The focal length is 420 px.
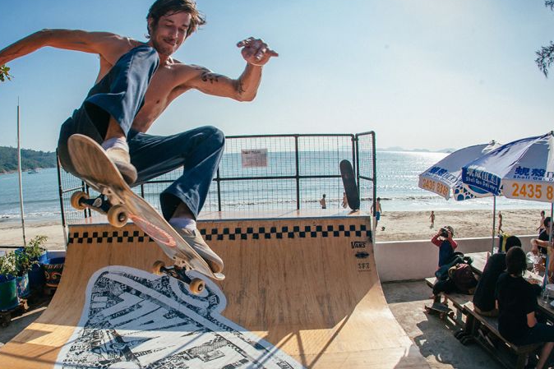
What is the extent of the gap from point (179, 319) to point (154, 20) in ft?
14.4

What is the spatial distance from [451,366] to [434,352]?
17.4 inches

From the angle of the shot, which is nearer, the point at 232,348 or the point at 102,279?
the point at 232,348

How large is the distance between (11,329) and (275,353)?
17.6 feet

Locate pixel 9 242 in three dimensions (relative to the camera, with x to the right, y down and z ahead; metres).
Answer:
(-15.96, 3.43, 22.89)

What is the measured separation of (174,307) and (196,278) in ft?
12.5

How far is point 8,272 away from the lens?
7.75 m

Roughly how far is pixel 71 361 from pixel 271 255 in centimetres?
392

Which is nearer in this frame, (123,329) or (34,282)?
(123,329)

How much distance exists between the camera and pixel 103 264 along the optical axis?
7327 mm

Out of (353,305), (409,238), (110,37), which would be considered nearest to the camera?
(110,37)

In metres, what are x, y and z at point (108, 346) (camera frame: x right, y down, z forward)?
(-2.26, 2.18, 5.25)

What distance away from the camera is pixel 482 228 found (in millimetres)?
25881

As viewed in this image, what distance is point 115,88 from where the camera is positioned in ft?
8.11

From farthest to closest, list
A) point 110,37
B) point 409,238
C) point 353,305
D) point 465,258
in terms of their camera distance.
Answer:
point 409,238, point 465,258, point 353,305, point 110,37

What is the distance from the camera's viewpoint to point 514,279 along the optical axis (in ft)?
18.0

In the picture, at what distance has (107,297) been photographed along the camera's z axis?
21.4ft

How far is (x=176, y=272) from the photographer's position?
10.3 feet

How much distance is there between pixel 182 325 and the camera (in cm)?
593

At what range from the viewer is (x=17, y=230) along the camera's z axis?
28991mm

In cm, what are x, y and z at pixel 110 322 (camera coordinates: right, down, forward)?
(-249, 207, 588)

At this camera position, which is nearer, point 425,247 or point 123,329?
point 123,329

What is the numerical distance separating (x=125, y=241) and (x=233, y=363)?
376 centimetres
